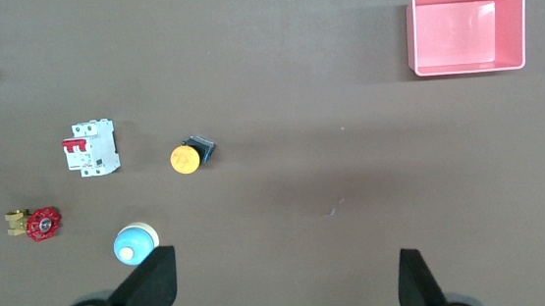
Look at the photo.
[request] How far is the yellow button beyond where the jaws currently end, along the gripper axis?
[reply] ~13.7 in.
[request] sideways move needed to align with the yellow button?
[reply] Left 6.5 in.
